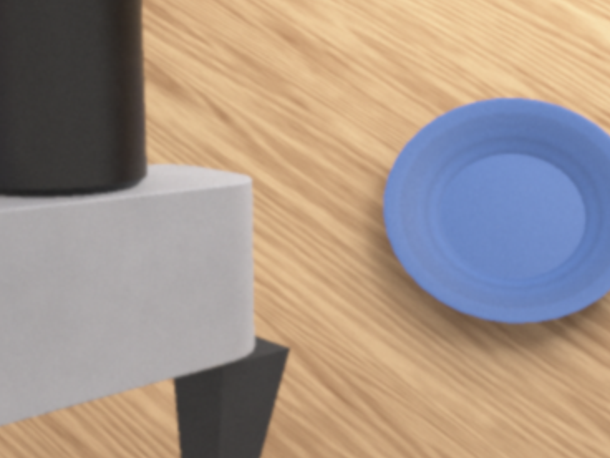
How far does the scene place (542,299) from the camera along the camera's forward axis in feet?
1.690

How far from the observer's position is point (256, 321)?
54.9cm

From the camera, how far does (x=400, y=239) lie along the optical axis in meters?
0.543

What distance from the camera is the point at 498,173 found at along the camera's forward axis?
1.871 ft
